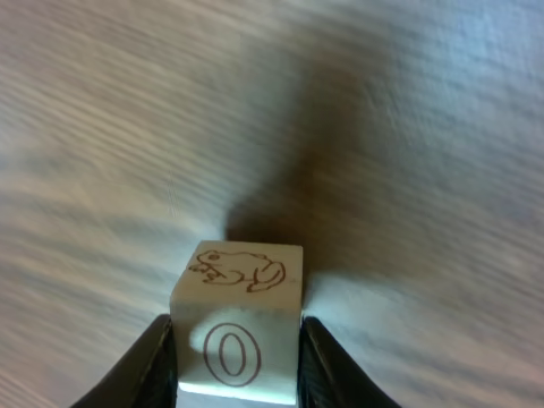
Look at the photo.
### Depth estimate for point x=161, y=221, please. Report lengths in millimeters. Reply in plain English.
From the lens, point x=161, y=221 is about 122 mm away.

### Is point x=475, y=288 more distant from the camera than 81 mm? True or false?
True

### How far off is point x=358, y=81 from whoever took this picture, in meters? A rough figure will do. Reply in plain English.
Point x=358, y=81 is at a depth of 0.10 m.

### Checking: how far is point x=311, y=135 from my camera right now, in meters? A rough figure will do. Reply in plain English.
The distance from the camera to point x=311, y=135 is 0.10 m.

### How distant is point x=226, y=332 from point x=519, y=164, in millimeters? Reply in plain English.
The straight-line distance between point x=519, y=164 and point x=226, y=332 is 83 mm.

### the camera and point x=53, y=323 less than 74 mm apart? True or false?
False

